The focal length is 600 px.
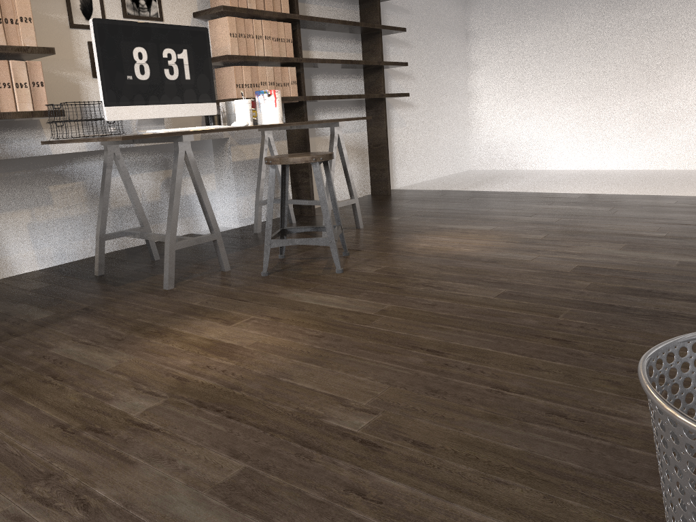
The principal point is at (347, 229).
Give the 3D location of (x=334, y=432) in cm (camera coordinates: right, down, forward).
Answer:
(-3, 45, 132)

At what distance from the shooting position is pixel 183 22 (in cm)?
355

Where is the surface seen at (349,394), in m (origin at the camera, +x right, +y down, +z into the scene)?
(0.00, 0.41, 1.49)

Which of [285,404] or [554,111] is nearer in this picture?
[285,404]

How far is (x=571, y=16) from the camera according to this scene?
18.5 feet

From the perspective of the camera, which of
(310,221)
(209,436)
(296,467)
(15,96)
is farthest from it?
(310,221)

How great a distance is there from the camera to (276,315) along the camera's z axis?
2137 millimetres

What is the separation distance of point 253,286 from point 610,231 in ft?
6.04

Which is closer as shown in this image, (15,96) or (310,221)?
(15,96)

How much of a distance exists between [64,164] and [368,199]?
233 cm

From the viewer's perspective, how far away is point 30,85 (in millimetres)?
2652

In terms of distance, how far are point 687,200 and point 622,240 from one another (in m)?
1.25

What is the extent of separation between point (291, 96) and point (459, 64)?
2900 millimetres

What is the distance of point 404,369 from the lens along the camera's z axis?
63.7 inches

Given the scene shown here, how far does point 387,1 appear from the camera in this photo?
516 centimetres

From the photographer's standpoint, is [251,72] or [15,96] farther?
[251,72]

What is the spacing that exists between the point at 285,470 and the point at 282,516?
144 mm

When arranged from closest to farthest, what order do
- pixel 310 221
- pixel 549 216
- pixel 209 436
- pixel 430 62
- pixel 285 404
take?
pixel 209 436, pixel 285 404, pixel 549 216, pixel 310 221, pixel 430 62

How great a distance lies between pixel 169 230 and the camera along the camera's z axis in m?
2.58

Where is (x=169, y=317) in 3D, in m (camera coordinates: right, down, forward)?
(-0.65, 0.32, 2.21)

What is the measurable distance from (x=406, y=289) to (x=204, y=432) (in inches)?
44.8

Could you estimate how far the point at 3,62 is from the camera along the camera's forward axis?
8.39 feet

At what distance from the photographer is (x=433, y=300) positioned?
2.19 m
